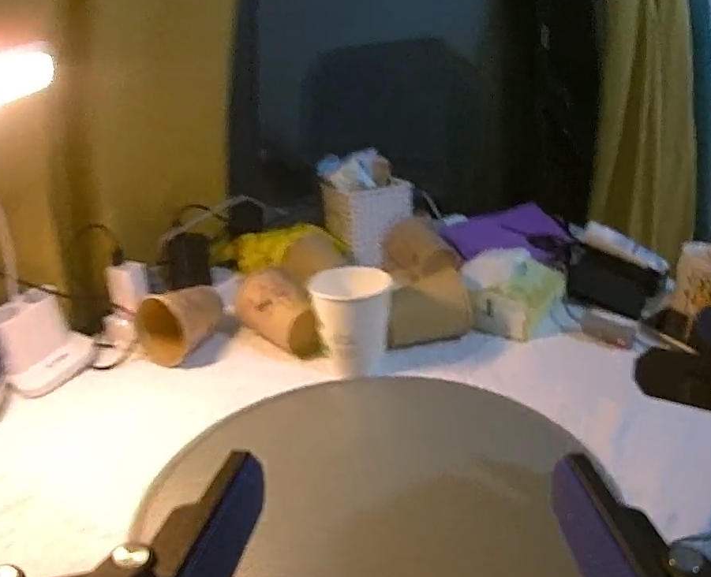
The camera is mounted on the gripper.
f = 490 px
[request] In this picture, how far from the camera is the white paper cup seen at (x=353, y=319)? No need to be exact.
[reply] I'd estimate 394 mm.
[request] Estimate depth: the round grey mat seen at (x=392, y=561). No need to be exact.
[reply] About 232 mm from the camera.
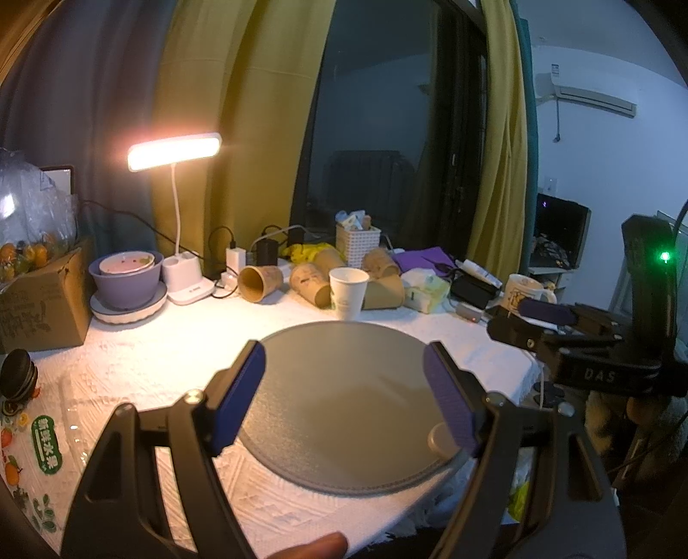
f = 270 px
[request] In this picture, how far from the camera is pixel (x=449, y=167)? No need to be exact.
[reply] I'd estimate 1105 mm.
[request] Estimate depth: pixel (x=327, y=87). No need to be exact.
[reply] About 636 mm from the camera.
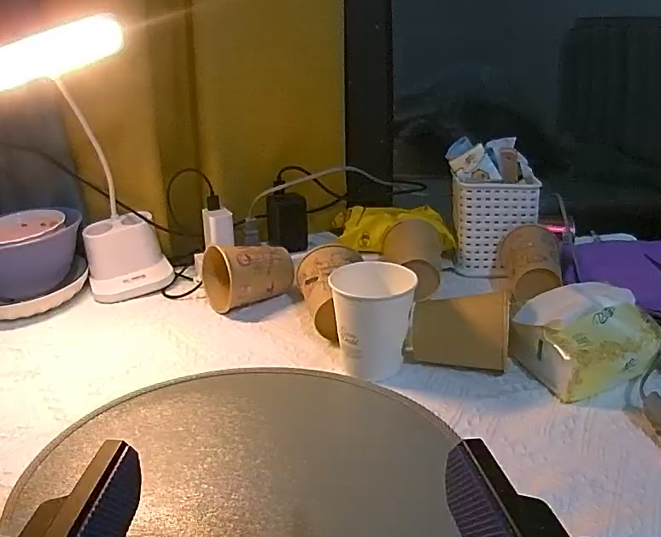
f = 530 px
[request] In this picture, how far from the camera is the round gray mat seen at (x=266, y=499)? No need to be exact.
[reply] I'd estimate 298 mm.
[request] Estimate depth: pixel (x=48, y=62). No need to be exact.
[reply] About 415 mm from the camera.
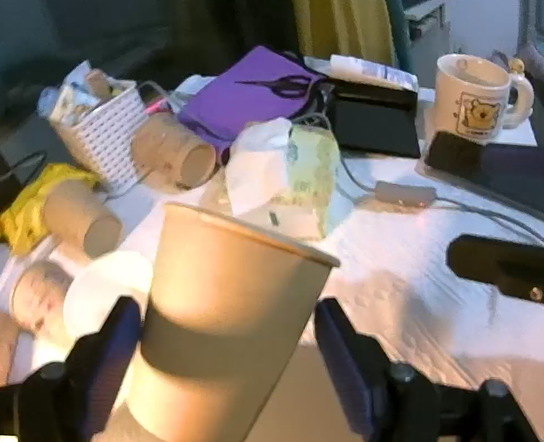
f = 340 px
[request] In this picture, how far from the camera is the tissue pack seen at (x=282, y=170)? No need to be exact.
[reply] I'd estimate 287 mm.
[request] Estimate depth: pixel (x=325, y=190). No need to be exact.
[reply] About 290 mm from the camera.
